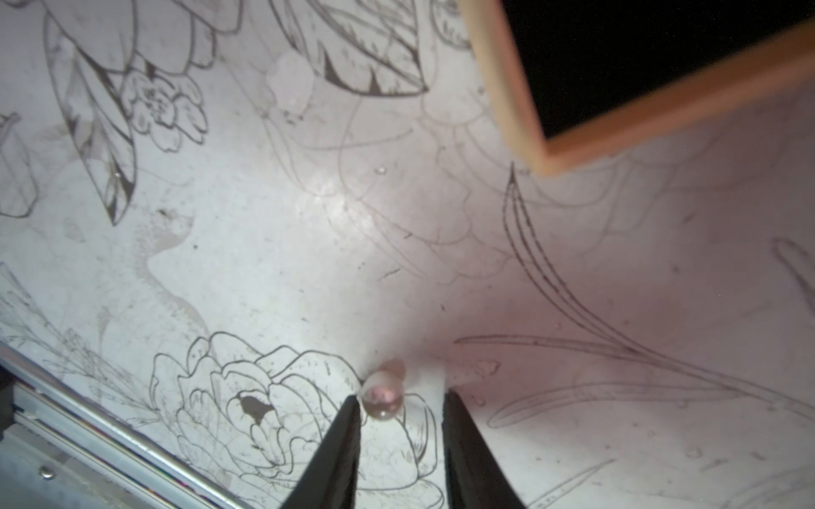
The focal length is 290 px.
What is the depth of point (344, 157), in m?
0.071
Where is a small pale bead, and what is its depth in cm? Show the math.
Position in the image: (383, 393)
Endpoints: (366, 412), (399, 378)
Apparent size = √((399 - 366)² + (412 - 378)²) = 47 px
Actual size ≈ 1.5 cm
Distance from the camera = focal length · actual size / apparent size = 290 · 1.5 / 47 = 9.3 cm
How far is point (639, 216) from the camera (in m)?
0.063
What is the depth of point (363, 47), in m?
0.061
